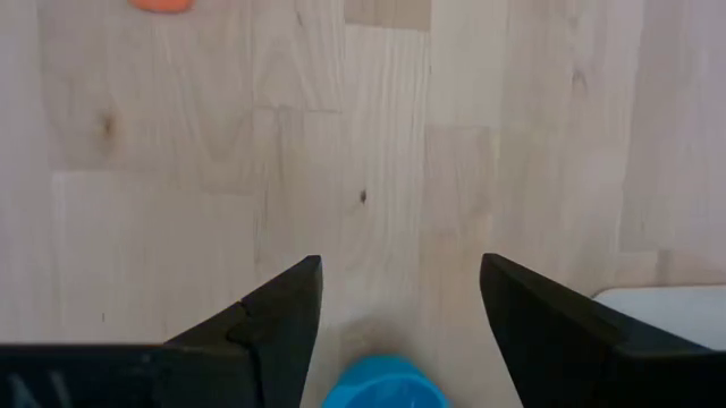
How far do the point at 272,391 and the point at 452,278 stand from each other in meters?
0.169

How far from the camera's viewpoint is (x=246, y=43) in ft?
0.594

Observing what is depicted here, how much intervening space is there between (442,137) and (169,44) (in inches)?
5.81

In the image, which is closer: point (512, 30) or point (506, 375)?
point (512, 30)

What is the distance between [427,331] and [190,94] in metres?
0.185

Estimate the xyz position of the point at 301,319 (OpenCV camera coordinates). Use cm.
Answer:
(-1.4, 2.5, 8.2)

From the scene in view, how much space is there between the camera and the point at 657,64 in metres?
0.234

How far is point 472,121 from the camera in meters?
0.211

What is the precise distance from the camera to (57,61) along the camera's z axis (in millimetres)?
165

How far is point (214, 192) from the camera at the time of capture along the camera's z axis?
18.6 centimetres

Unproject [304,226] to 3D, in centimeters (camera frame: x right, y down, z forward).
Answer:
(-3.3, 1.0, 19.8)

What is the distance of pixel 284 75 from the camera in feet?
0.612

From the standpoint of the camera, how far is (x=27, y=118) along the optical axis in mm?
165

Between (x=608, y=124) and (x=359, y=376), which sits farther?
(x=608, y=124)

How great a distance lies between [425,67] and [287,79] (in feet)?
0.249

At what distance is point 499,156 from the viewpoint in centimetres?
21.8

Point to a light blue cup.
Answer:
[382,383]

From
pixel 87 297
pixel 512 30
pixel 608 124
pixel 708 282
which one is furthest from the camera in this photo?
pixel 708 282
